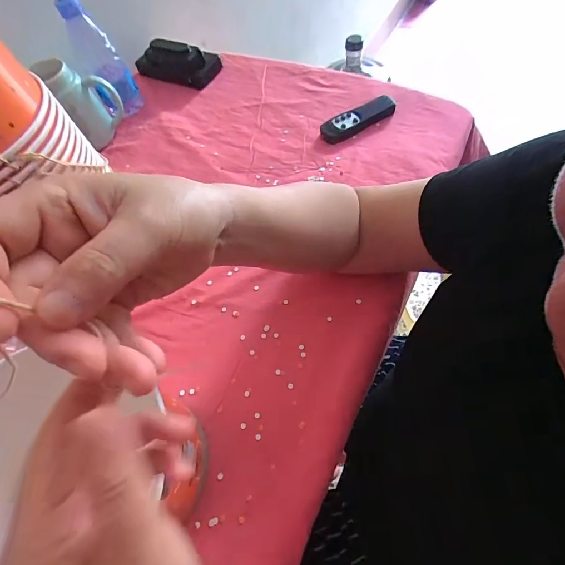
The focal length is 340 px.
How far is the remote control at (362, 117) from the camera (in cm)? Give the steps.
Opposite edges: (320, 138), (393, 101)
Physical span parallel to the image plane ≈ 11.9 cm
Apparent span = sqrt((393 - 320)^2 + (138 - 101)^2) = 82 px
Depth = focal length * physical span / apparent span = 340 * 11.9 / 82 = 49.3 cm
